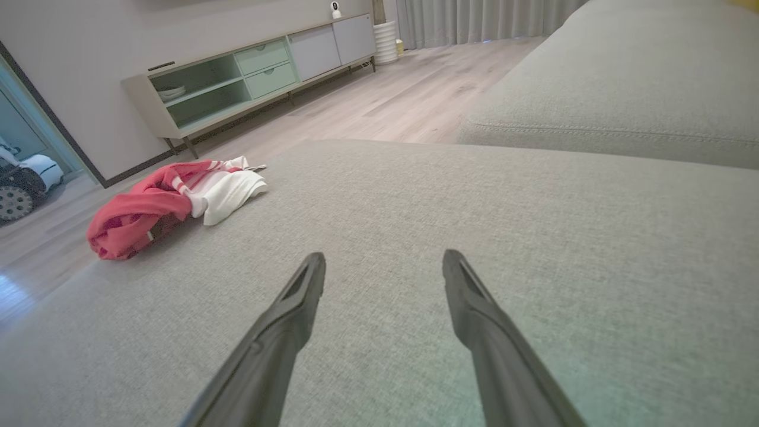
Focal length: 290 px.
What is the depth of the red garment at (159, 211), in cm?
27.5
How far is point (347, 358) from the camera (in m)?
0.15
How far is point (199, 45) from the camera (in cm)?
191.1
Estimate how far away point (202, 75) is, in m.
1.88
